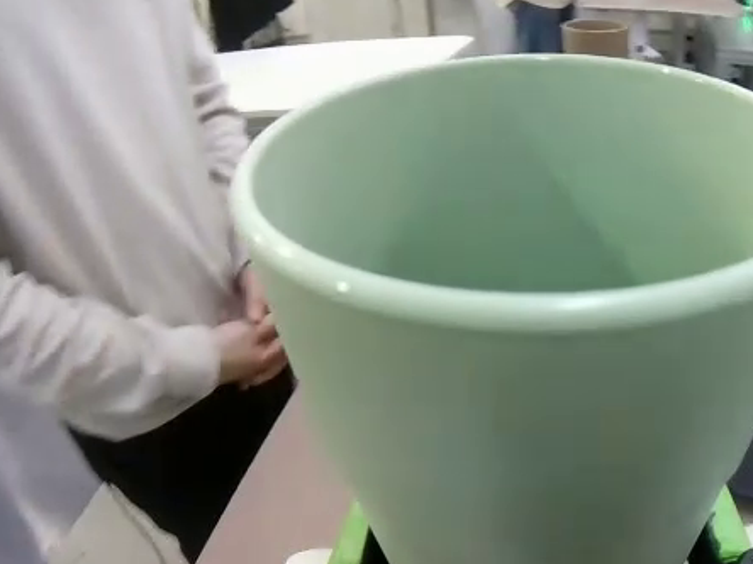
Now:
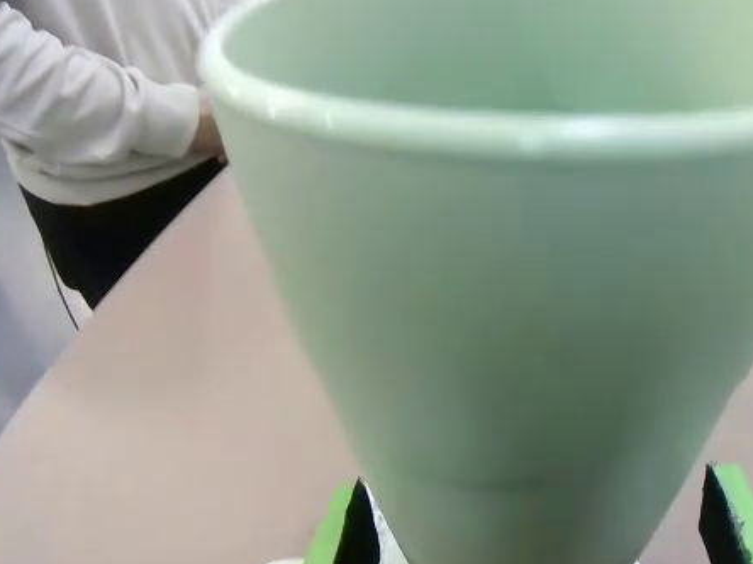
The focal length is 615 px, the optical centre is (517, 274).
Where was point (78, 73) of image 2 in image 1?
[92, 340]
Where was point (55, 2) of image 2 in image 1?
[56, 256]
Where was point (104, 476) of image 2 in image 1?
out of view
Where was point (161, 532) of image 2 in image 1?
out of view
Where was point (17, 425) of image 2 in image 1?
out of view
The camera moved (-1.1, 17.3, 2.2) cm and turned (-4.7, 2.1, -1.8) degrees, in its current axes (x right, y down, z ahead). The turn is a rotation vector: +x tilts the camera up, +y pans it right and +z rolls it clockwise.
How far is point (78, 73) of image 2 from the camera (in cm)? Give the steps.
Match in image 1: (92, 340)
Lens distortion: too large to triangulate
Estimated depth ≈ 38.8 cm
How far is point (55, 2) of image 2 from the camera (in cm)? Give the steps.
Match in image 1: (56, 256)
Lens distortion: too large to triangulate
Estimated depth ≈ 38.1 cm
